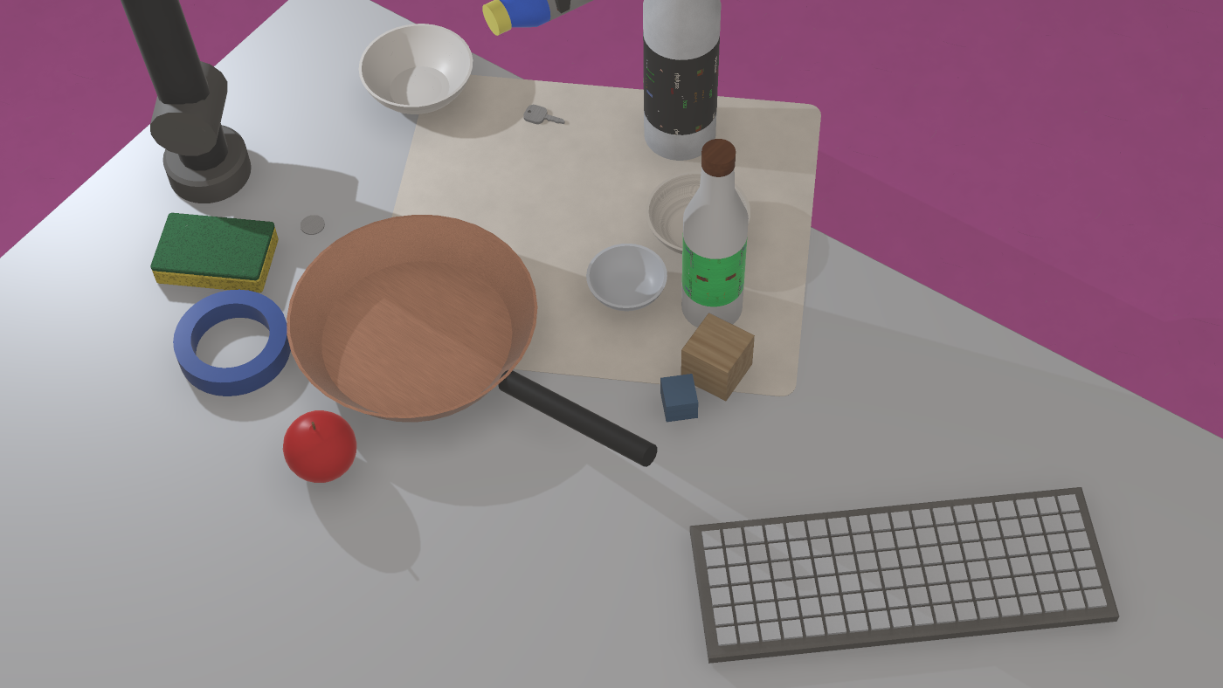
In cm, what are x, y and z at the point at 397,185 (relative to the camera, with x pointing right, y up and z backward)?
(-22.3, 16.5, -183.7)

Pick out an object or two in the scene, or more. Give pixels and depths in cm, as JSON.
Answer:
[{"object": "sponge", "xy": [215, 252], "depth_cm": 175.6}]

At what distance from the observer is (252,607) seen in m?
1.56

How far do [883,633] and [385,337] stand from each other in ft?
1.83

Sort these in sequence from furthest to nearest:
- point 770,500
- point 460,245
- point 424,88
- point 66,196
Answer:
point 66,196 > point 424,88 > point 460,245 > point 770,500

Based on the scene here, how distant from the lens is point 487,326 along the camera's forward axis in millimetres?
1726

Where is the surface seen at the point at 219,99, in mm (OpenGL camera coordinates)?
(-391, 244, -1762)

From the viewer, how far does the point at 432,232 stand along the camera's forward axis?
176.0 cm

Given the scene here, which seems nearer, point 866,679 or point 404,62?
point 866,679

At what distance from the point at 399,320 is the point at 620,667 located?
42.6cm

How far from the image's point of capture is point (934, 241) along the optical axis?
2704 millimetres

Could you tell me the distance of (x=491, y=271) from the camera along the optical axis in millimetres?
1750

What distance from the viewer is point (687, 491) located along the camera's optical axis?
1621mm

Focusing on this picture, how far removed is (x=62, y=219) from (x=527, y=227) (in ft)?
1.58

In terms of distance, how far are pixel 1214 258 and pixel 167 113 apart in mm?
1652

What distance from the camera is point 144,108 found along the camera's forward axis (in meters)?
2.90

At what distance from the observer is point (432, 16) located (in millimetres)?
3002

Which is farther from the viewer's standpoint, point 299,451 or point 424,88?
point 424,88
